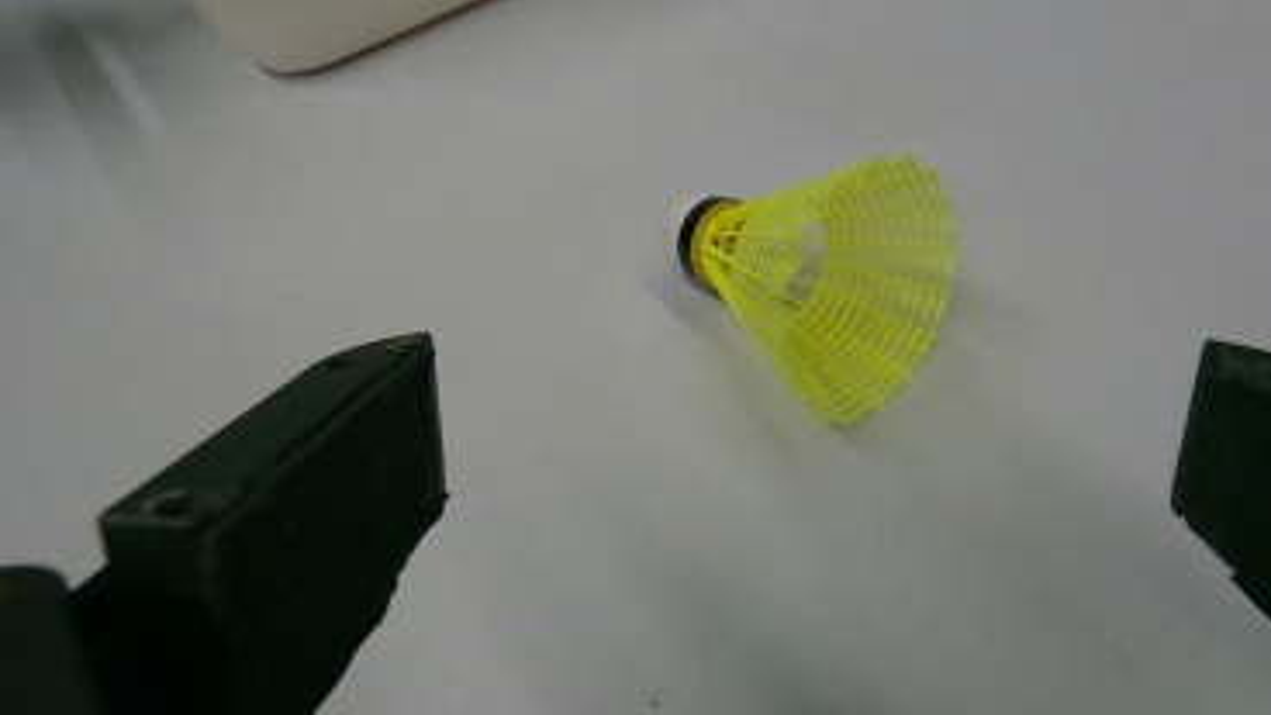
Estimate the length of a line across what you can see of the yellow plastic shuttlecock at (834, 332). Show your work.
Real size ≈ 6.0 cm
Edges: (801, 184), (854, 420)
Size in pixels = √((854 - 801)² + (420 - 184)²) = 242 px
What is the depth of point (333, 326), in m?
0.232
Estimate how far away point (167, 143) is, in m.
0.324
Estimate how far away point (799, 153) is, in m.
0.264
